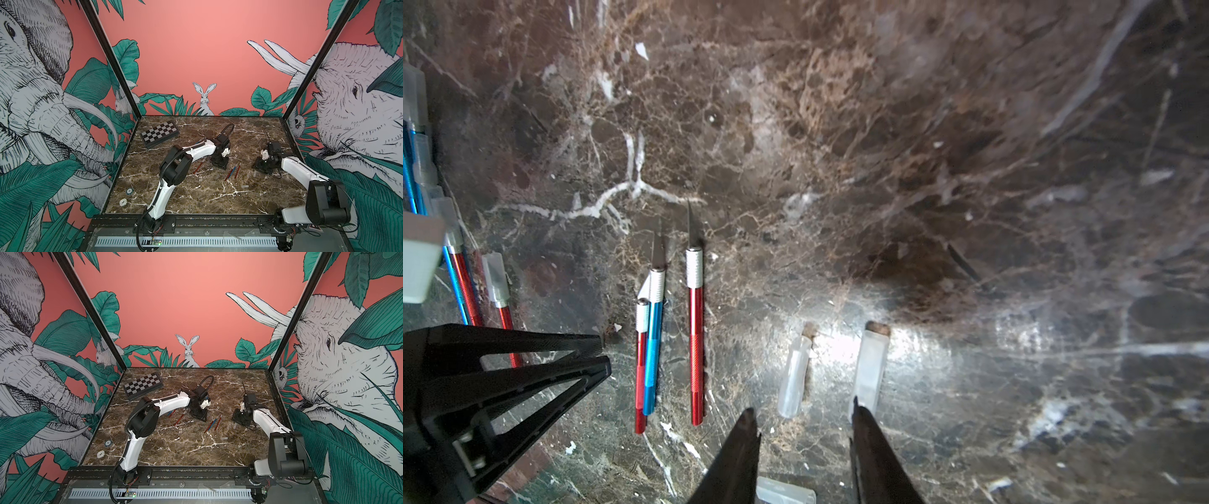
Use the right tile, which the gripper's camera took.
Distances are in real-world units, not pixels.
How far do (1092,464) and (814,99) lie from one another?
0.544ft

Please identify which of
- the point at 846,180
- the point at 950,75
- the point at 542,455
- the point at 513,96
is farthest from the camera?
the point at 542,455

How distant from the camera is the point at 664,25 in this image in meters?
0.125

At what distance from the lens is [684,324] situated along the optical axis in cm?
17.4

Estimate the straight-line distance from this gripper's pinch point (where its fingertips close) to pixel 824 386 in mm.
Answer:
52

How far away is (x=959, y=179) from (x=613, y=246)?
0.640 ft

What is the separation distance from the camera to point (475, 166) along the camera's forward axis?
220 mm

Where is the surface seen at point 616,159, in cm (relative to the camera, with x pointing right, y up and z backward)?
(-10.5, 5.2, -15.9)

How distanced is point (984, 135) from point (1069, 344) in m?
0.073

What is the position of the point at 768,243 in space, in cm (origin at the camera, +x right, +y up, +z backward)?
(-1.6, 0.7, -13.5)

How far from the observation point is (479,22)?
0.173 metres

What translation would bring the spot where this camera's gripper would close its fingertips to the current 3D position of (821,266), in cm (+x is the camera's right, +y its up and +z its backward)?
(0.8, 4.8, -3.2)

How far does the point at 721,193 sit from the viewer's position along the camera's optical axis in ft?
0.452

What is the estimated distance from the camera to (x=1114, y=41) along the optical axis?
0.075 m

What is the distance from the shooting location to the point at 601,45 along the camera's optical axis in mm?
142

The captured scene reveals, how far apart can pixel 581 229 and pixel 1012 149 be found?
238 mm

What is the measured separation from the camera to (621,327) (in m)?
0.202

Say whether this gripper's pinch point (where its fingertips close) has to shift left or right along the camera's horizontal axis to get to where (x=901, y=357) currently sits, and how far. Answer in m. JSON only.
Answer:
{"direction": "right", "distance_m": 0.043}

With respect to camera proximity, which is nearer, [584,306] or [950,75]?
[950,75]

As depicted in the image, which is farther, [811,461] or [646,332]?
[646,332]

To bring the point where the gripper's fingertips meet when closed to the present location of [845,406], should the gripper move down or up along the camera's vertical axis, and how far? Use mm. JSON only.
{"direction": "down", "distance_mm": 19}

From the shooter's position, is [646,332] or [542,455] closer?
[646,332]

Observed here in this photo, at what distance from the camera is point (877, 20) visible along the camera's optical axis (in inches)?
3.72

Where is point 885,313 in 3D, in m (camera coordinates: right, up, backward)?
(0.036, -0.022, -0.121)

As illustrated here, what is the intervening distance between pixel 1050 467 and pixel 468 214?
1.411ft

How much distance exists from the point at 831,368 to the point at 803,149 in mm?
96

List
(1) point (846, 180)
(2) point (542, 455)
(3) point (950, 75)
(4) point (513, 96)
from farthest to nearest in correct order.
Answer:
1. (2) point (542, 455)
2. (4) point (513, 96)
3. (1) point (846, 180)
4. (3) point (950, 75)
